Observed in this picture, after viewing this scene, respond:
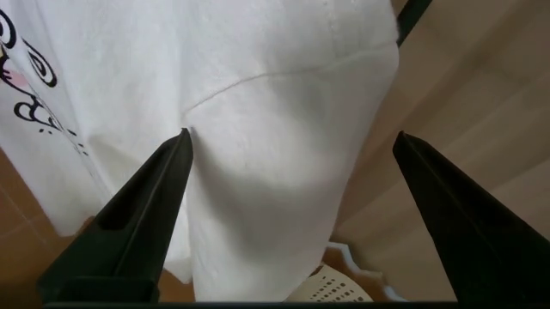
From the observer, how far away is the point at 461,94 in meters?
0.631

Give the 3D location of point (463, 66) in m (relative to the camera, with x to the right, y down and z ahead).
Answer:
(0.407, -0.192, 0.589)

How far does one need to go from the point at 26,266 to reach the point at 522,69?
1428 millimetres

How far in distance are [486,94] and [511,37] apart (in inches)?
4.99

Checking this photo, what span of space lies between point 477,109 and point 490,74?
3.46 inches

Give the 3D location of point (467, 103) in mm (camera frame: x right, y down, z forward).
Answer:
(444, -121, 633)

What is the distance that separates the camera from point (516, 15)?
1.594 feet

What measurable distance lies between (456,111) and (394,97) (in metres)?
0.147

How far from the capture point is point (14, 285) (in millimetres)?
846

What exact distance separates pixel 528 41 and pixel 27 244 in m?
1.445

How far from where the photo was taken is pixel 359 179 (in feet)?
3.354

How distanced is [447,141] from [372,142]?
20.5 centimetres

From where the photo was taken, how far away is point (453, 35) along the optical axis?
56.2cm

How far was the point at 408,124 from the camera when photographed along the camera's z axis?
2.478 ft

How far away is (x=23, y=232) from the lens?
0.932 meters

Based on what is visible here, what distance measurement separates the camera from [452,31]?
55.9 cm

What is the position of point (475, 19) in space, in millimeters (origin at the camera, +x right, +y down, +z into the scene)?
(385, -261, 523)

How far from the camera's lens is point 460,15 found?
0.533 metres
